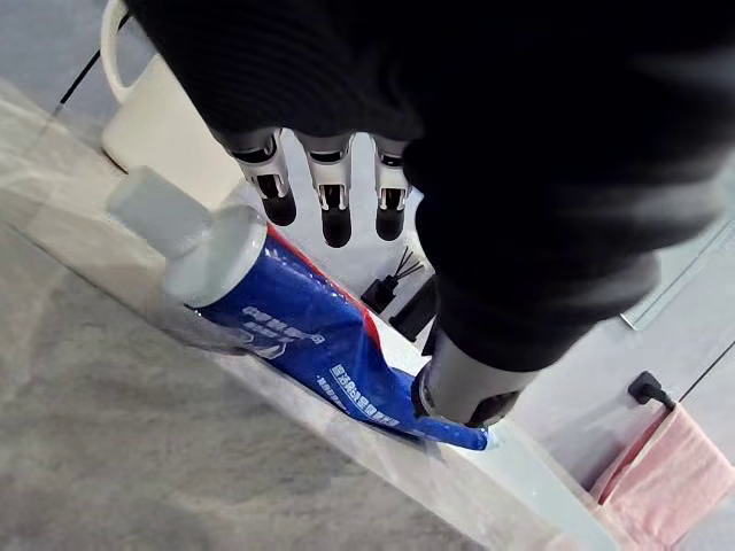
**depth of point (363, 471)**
10.9cm or so.

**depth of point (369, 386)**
12.9cm or so.

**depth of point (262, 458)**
9.8cm or so.

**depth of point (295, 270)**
8.4cm or so.

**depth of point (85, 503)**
9.1cm or so.

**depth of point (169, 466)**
9.3cm or so.

